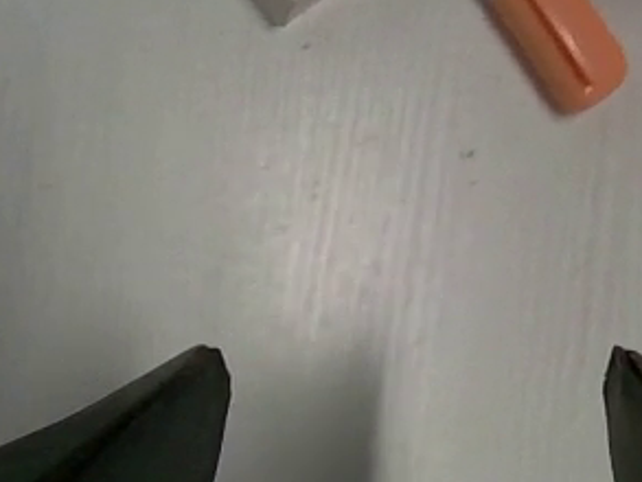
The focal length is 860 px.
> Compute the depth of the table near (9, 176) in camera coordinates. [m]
I'd say 0.216 m.
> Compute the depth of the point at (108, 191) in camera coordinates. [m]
I'd say 0.220 m.
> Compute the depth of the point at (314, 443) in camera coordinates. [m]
I'd say 0.222 m.
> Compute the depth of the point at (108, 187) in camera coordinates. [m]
I'd say 0.220 m.
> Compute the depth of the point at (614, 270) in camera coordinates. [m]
I'd say 0.245 m.
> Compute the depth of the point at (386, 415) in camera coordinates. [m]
I'd say 0.227 m.
